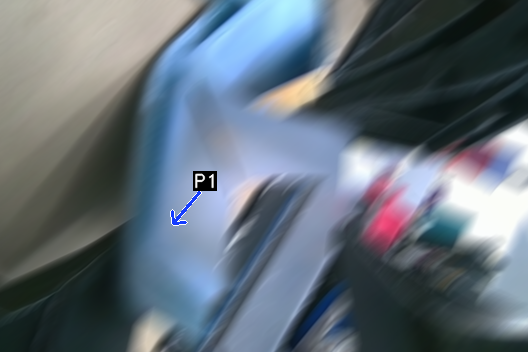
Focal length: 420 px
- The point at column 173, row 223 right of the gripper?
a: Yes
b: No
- b: No
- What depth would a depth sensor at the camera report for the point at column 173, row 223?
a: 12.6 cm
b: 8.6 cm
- a: 12.6 cm
